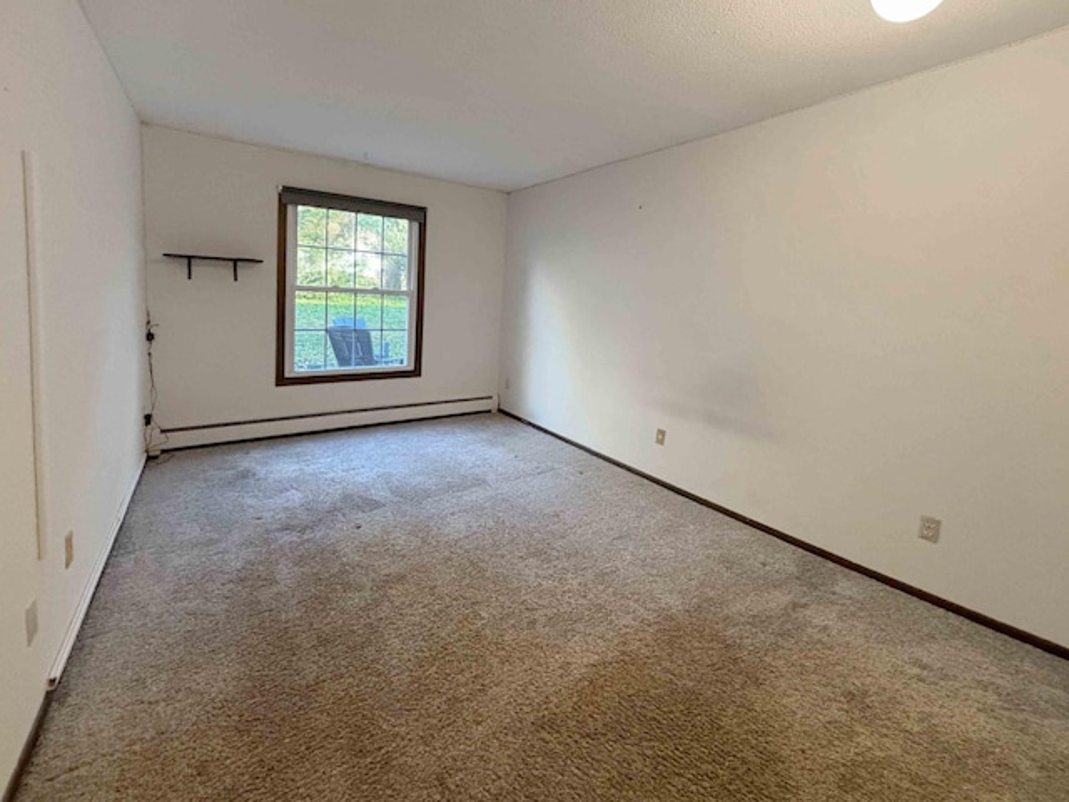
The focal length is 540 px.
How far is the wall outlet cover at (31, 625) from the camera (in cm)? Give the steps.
Edges: (30, 602), (31, 645)
True size ≈ 12.0 cm
Apparent size = √((31 - 30)² + (645 - 602)²) = 43 px
Depth = focal length × true size / apparent size = 540 × 12.0 / 43 = 150.7 cm
